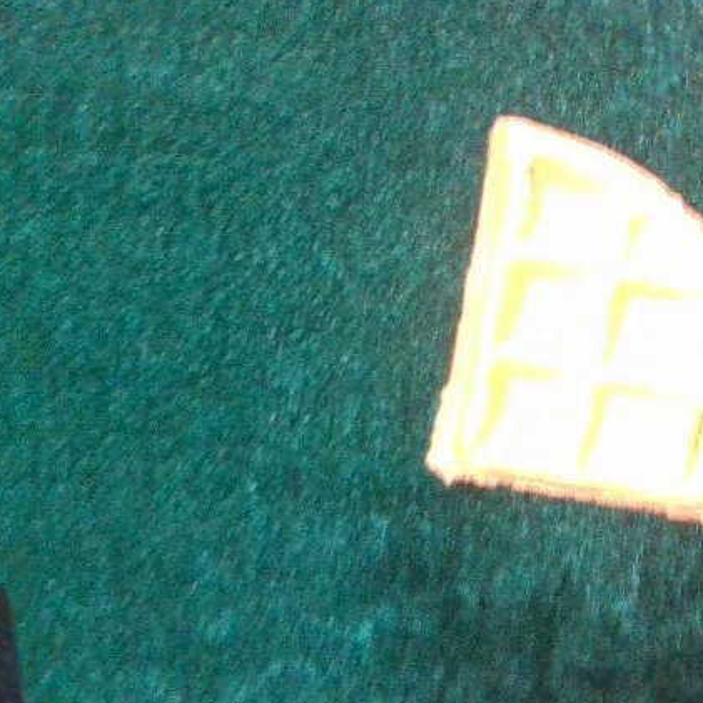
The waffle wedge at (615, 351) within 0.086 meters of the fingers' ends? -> No.
